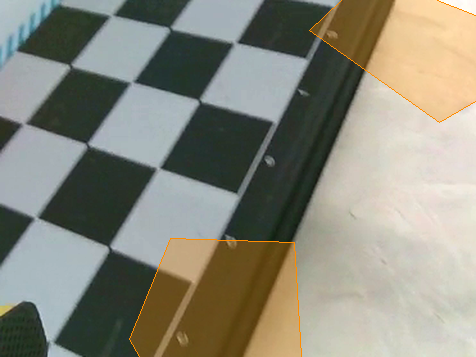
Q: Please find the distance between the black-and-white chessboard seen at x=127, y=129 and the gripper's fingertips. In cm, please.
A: About 16.9 centimetres from the black-and-white chessboard seen at x=127, y=129.
